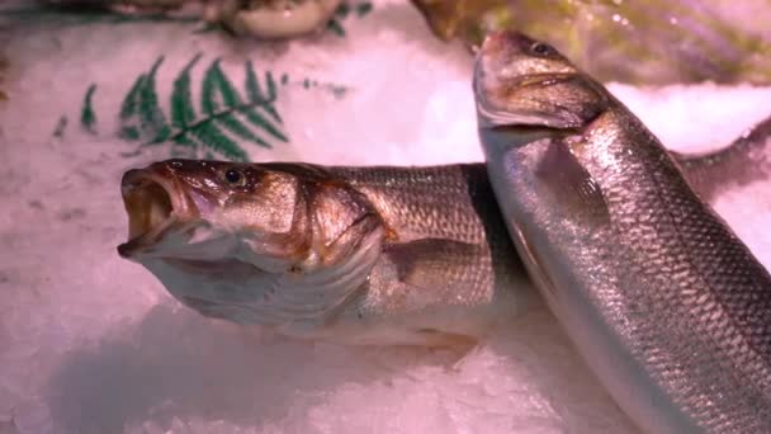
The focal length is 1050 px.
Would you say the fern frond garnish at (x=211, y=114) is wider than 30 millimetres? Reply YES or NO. YES
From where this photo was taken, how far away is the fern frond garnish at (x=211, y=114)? The fern frond garnish at (x=211, y=114) sits about 650 millimetres away.
